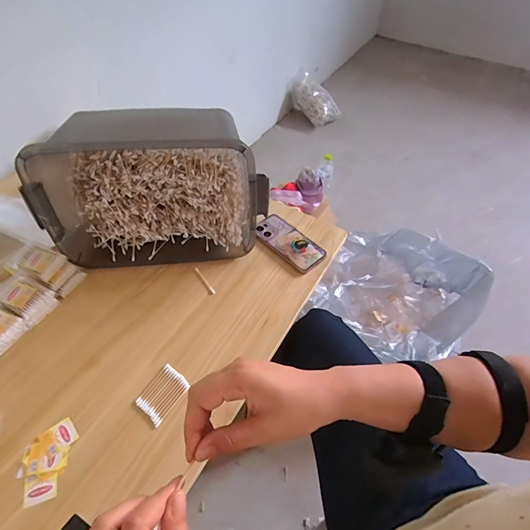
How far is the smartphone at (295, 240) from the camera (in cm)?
71.7
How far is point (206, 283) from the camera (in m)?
0.656
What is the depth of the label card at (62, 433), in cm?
48.6
